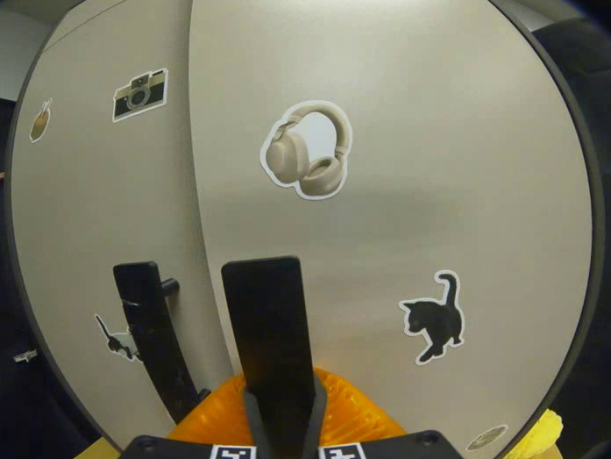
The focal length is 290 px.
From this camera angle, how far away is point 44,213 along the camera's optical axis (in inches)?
6.56

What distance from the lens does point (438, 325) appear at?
0.13 m

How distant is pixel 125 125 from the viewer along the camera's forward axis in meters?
0.16

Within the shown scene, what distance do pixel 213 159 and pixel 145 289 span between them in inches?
3.30

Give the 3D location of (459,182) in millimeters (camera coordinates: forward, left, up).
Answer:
(123, -76, 27)

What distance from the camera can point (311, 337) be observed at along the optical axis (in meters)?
0.14

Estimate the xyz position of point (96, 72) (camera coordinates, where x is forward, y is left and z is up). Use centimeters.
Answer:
(15.3, 17.3, 15.9)

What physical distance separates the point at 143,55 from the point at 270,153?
15.3 centimetres

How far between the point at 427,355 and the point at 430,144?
4.94 inches

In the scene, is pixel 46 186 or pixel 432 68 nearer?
pixel 432 68

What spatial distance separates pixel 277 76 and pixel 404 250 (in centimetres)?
11.9

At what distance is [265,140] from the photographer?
0.13m

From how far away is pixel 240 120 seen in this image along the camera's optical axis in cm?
13.2

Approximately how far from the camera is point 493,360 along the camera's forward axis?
4.98 inches

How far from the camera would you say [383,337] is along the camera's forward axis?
13.3 cm

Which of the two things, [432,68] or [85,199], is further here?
[85,199]

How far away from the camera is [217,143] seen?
0.438 feet

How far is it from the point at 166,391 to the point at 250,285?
0.11 m

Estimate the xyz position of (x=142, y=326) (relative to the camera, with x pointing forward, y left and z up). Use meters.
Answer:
(0.126, 0.088, -0.059)

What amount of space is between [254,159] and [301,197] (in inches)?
1.25
